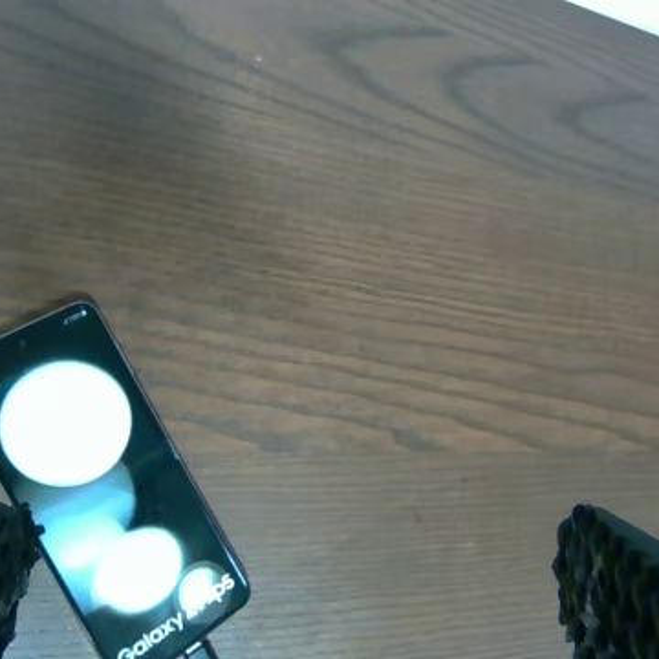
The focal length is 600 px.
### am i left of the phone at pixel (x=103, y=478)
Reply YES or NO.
NO

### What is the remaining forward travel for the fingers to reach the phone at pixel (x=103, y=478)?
About 139 mm along the axis.

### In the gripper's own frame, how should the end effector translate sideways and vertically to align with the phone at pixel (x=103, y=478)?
It's 86 mm left and 105 mm down in the gripper's frame.

